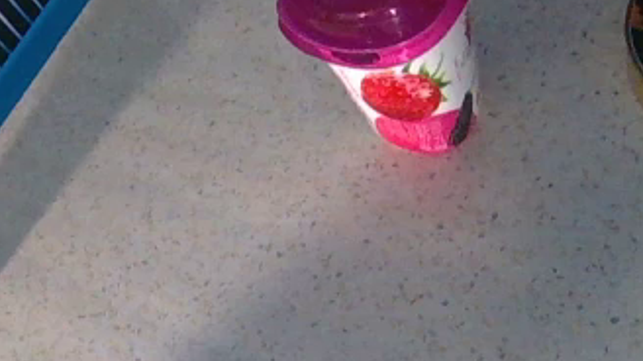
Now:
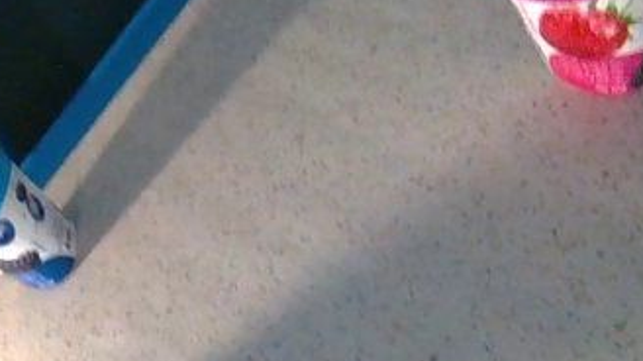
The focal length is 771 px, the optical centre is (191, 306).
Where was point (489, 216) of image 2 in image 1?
[338, 276]
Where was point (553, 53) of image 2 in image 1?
[378, 117]
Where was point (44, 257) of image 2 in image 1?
out of view
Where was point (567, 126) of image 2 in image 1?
[399, 184]
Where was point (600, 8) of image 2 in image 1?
[414, 72]
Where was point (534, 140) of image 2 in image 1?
[371, 200]
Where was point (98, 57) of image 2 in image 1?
out of view
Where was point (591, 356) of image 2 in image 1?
out of view
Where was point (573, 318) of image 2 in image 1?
out of view
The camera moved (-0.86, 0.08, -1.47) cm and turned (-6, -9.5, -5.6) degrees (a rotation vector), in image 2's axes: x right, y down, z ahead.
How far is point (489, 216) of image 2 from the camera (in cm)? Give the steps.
Same point in image 1: (338, 276)
Lens distortion: small
With the camera's turn undone = (338, 276) rotated by (6, 9.5, 5.6) degrees = (485, 213)
Shift in x = 485 - 489 = -4 px, too small to triangulate
Estimated depth ≈ 40.8 cm
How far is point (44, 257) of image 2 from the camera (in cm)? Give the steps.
Same point in image 1: out of view, so can't triangulate
Estimated depth ≈ 57.3 cm
